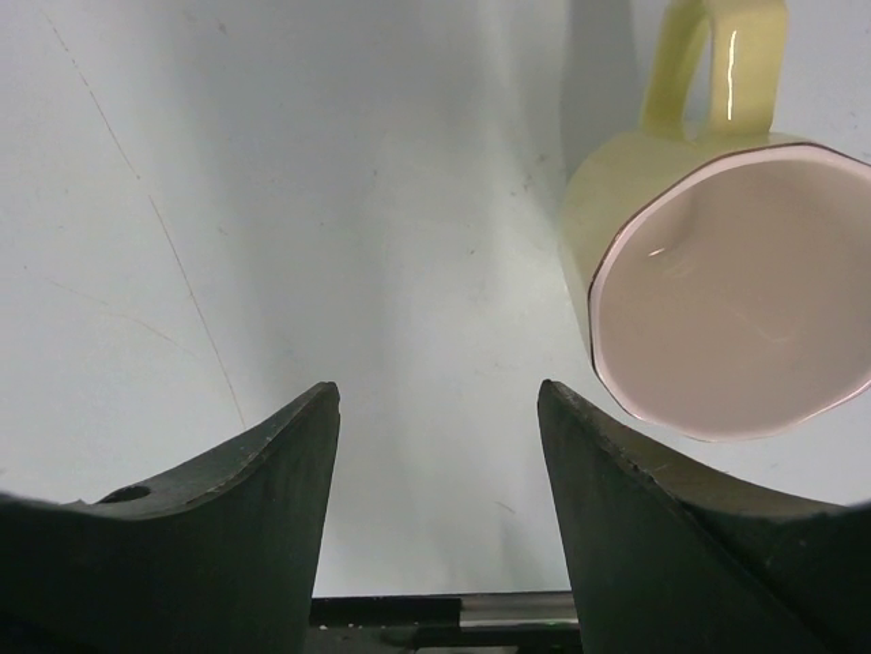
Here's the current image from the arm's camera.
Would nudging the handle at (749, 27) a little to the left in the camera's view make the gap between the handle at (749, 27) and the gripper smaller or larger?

smaller

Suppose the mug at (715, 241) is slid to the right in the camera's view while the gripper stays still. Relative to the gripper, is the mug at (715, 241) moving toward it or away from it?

away from it

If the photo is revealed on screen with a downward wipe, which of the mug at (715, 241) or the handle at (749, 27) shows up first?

the handle

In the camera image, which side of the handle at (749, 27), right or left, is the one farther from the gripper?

right

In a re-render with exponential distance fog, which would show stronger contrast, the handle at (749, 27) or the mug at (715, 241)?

the handle

